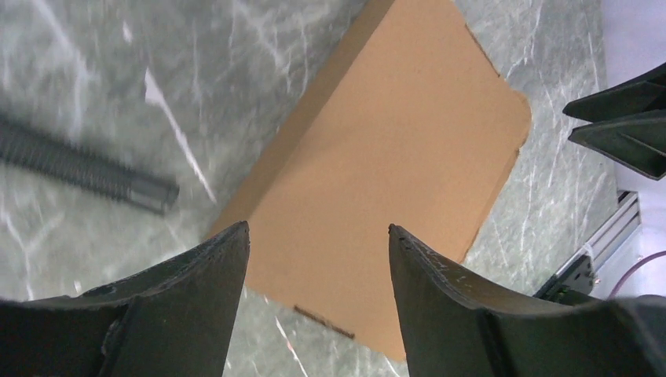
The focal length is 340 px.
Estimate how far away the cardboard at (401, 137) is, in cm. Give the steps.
True size ≈ 25.3 cm
Edge pixels: (298, 310), (467, 29)
Size in the image = sqrt((467 - 298)^2 + (310 - 29)^2) = 328 px
Depth = focal length * true size / size in the image = 340 * 25.3 / 328 = 26.2 cm
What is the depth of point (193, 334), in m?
0.091
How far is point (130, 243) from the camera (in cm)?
23.0
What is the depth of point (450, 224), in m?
0.290
